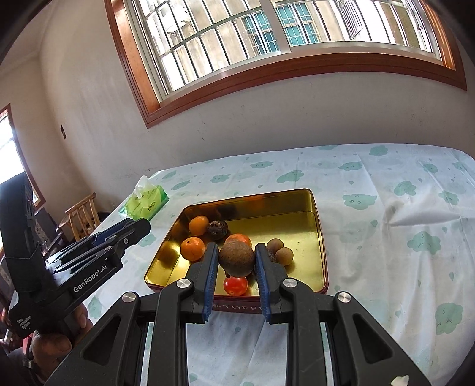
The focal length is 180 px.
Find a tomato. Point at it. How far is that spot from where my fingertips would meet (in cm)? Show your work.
Where the fingertips would meet: at (238, 252), depth: about 12.9 cm
Tomato: at (235, 286), depth: about 20.5 cm
Ahead = object depth - fingertip depth = 20.5 - 12.9 = 7.6 cm
Right of the fingertips: about -0.2 cm
Down from the fingertips: about 6.5 cm
Distance = sqrt(ahead^2 + right^2 + down^2) = sqrt(7.6^2 + (-0.2)^2 + 6.5^2) = 10.0 cm
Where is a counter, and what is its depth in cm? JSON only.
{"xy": [386, 238], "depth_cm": 19.1}
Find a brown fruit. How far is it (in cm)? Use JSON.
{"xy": [236, 258], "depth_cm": 10.8}
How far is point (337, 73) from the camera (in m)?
0.409
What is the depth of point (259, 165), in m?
0.511
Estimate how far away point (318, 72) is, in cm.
42.9
